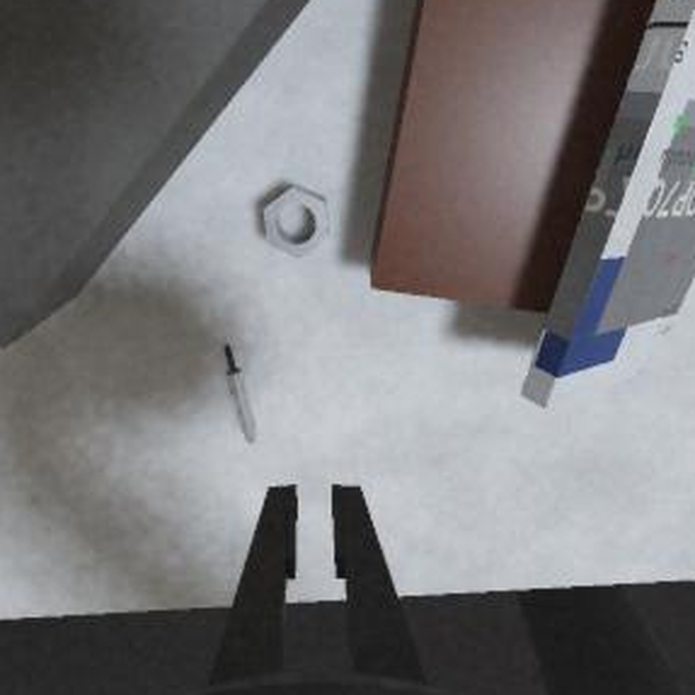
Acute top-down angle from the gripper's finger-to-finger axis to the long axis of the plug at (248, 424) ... 81 degrees
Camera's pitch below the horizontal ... 65 degrees
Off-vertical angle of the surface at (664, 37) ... 38 degrees
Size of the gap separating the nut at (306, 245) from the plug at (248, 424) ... 57 millimetres
